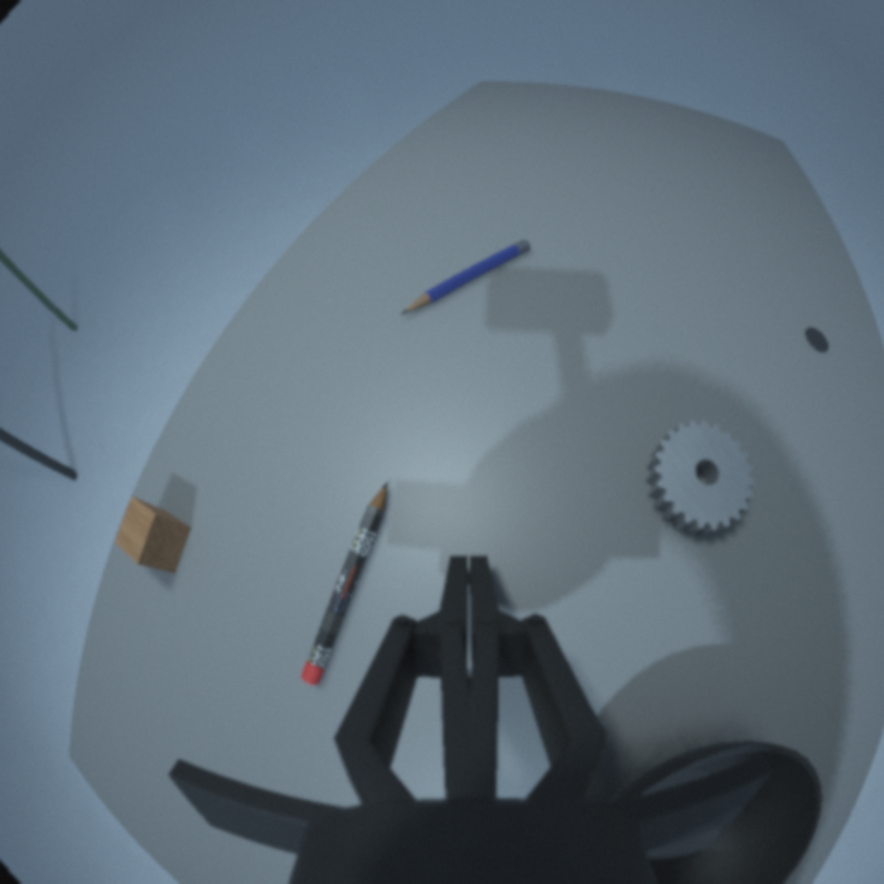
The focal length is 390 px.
How far are the fingers' ends from the bowl located at (x=726, y=750)?
[A] 5 inches
[B] 3 inches
[C] 21 inches
[D] 10 inches

A

If we only count the gripper's forward direction, how far is the pencil located at (x=470, y=275) from the fingertips?
[A] 4 inches
[B] 2 inches

A

Forward gap along the gripper's axis between gripper tips and the coin located at (x=816, y=339)? In inches, please. A rough figure will do.

2 inches

